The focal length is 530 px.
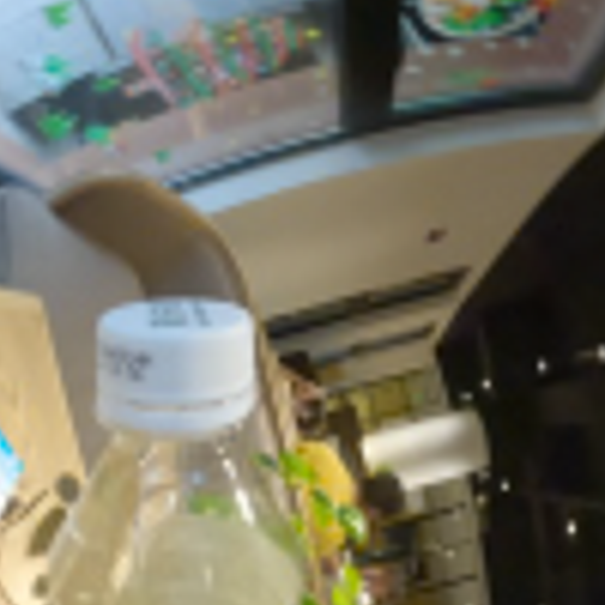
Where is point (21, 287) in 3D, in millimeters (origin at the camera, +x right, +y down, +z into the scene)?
(-503, -46, 869)

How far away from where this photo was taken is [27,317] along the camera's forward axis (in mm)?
545

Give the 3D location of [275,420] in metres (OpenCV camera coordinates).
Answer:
(-0.077, 0.343, 1.525)

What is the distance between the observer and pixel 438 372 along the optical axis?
6329 millimetres

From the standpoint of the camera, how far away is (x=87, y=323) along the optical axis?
1.087 m

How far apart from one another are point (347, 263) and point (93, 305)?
190.7 cm

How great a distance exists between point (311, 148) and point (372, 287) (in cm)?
199.6

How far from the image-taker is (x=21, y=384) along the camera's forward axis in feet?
1.601

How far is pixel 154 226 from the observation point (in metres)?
1.348

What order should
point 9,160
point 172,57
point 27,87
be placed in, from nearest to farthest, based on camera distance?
point 27,87, point 172,57, point 9,160

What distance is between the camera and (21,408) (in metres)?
0.473

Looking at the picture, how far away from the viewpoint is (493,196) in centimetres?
233.4

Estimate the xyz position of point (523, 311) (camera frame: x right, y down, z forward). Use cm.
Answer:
(193.2, -1.8, 432.4)

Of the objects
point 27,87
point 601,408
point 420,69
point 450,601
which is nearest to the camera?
point 27,87

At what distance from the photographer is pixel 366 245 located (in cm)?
266.1

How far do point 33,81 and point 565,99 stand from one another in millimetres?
1749

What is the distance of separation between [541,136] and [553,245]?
1.764 metres

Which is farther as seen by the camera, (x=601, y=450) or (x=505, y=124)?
(x=601, y=450)

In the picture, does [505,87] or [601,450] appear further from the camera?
[601,450]

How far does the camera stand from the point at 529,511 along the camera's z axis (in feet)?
15.574

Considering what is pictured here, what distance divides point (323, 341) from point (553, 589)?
329.2 cm

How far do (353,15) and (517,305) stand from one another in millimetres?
3788

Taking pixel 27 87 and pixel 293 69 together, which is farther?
pixel 293 69
